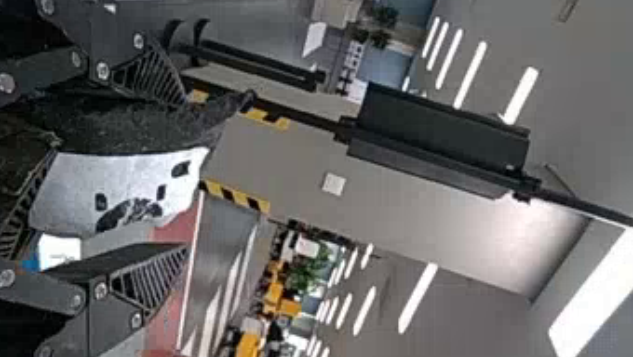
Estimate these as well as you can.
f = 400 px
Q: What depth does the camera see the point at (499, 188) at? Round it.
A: 1.72 m
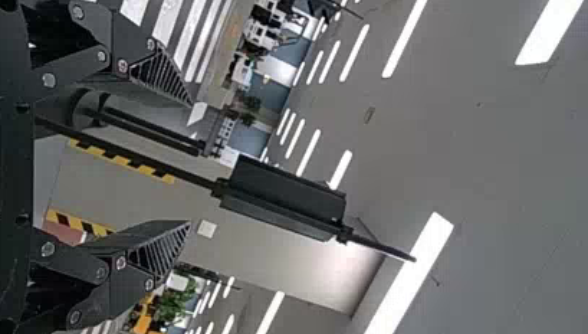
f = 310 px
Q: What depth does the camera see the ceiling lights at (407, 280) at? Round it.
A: 2.37 m
